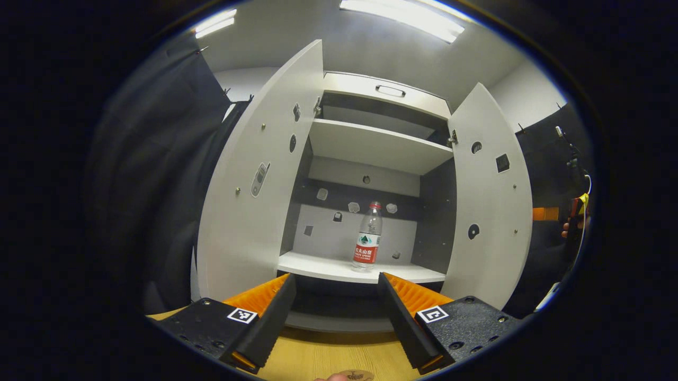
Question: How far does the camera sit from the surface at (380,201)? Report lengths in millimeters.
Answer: About 671mm

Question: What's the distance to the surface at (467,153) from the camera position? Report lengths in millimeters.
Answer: About 369mm

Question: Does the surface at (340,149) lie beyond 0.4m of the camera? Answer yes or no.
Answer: Yes

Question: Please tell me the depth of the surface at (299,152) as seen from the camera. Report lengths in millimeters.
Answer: About 377mm

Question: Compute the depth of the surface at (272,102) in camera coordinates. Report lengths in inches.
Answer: About 7.2in

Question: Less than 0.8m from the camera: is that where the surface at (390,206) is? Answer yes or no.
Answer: Yes

